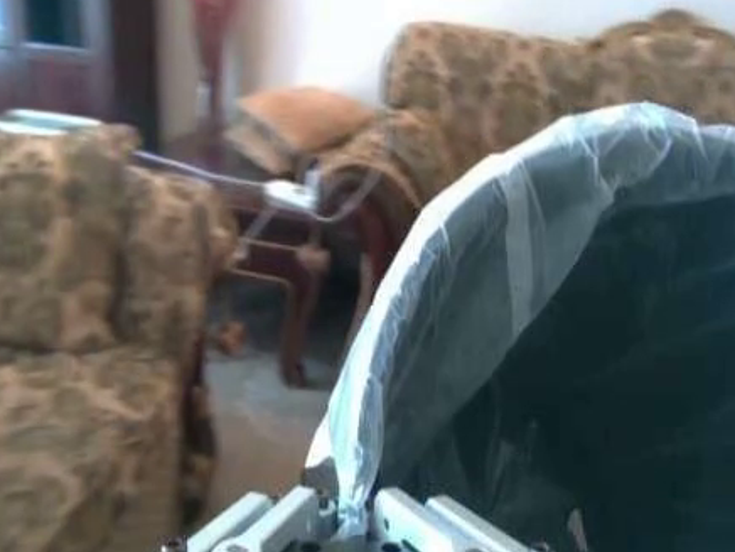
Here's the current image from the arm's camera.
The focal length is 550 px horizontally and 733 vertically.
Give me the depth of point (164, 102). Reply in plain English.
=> 2.57 m or so.
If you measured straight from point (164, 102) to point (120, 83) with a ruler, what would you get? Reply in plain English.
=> 0.36 m
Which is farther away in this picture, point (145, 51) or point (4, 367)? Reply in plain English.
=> Point (145, 51) is the more distant one.
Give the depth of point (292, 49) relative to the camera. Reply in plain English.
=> About 2.41 m from the camera.
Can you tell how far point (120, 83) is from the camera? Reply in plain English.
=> The depth is 2.22 m.
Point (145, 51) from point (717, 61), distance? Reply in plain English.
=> roughly 2.22 m
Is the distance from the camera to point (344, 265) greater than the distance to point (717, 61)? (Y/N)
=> N.
